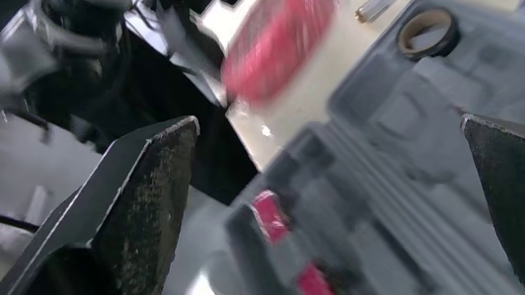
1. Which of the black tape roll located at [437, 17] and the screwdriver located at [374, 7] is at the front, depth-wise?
black tape roll
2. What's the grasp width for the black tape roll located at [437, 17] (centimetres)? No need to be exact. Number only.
4
